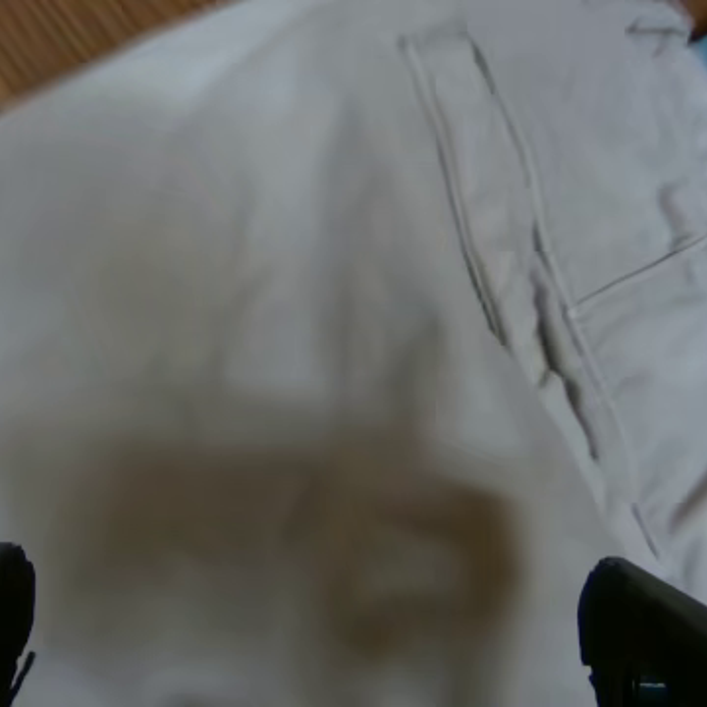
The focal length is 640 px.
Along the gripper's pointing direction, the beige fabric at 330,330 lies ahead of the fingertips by 2 in.
